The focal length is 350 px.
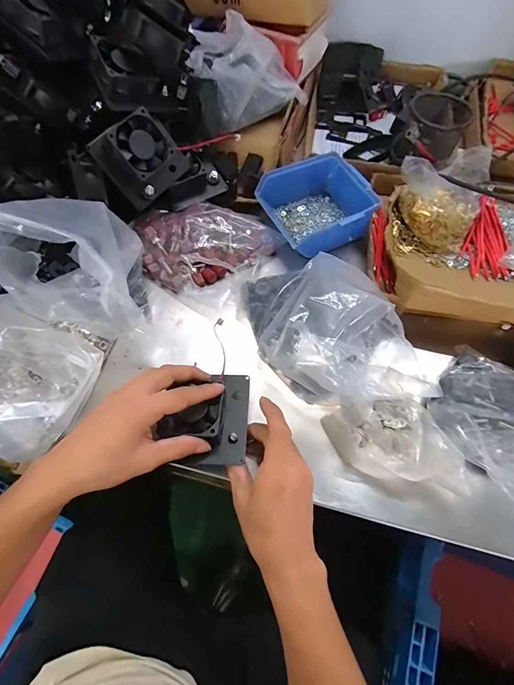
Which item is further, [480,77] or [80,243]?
[480,77]

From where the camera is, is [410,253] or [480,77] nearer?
[410,253]

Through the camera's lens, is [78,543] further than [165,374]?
Yes

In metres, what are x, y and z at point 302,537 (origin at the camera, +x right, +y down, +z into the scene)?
(0.039, 0.169, 0.300)

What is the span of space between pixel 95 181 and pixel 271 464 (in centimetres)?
39.6

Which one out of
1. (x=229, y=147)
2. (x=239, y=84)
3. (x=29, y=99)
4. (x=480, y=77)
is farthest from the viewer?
(x=480, y=77)

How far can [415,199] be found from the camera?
468mm

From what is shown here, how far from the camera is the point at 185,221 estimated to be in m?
0.473

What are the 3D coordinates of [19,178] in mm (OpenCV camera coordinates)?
(-274, -190, 400)

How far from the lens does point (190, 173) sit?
1.566ft

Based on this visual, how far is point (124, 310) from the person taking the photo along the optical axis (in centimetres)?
36.3

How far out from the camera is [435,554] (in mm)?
482

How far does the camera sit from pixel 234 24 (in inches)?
17.84

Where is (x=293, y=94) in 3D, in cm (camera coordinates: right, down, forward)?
(5.7, -38.4, 53.4)

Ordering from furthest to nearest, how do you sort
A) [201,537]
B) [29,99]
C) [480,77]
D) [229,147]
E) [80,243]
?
[201,537]
[480,77]
[229,147]
[29,99]
[80,243]

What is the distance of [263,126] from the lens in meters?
0.538

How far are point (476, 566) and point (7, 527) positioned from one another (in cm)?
109.4

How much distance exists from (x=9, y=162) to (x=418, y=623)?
0.748 meters

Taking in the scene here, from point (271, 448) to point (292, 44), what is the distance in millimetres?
602

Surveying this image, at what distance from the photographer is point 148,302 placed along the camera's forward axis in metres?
0.453

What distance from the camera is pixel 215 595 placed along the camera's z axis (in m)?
0.899

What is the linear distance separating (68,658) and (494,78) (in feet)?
3.613

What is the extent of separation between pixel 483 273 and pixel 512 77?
0.428 meters
